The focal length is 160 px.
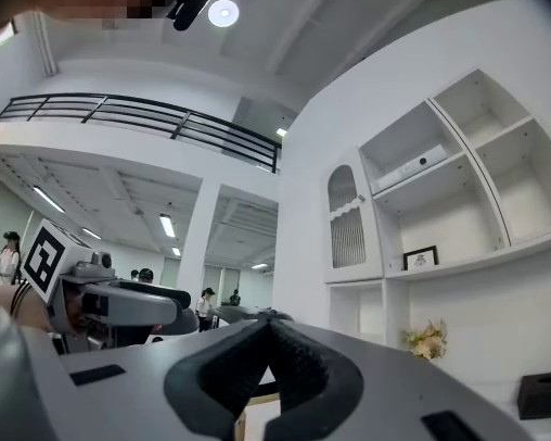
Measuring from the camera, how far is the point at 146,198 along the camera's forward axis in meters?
2.574

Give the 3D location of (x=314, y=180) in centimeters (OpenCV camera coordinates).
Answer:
(36.5, -38.1, 153.1)

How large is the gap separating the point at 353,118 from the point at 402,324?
1.501 m

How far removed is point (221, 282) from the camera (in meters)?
5.901

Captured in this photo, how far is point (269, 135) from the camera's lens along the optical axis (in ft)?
13.104

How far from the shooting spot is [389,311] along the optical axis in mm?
448

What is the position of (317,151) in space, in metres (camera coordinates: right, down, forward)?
(0.429, -0.719, 1.626)

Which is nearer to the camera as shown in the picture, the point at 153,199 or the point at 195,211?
the point at 195,211

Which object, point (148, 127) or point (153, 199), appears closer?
point (148, 127)

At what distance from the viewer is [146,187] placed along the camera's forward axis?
230.2 cm

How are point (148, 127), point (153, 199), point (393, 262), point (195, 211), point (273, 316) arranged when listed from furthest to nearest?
point (153, 199) > point (148, 127) > point (195, 211) > point (273, 316) > point (393, 262)

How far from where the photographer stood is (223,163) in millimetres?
1982

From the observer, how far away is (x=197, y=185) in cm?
190.3

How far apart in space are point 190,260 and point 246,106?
365.6cm

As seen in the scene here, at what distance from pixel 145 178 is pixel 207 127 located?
1.253 meters

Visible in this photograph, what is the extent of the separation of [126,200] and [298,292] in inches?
135.13

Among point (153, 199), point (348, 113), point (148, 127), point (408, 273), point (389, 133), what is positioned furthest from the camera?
point (153, 199)

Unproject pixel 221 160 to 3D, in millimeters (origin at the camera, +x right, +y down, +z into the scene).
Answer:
(-675, -772, 1984)

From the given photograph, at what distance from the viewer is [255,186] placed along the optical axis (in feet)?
6.822

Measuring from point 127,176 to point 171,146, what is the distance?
109.4 centimetres

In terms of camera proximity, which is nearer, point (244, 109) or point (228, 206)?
point (228, 206)

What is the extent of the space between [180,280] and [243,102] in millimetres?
3857

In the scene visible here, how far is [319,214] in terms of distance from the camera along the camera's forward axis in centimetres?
131.2
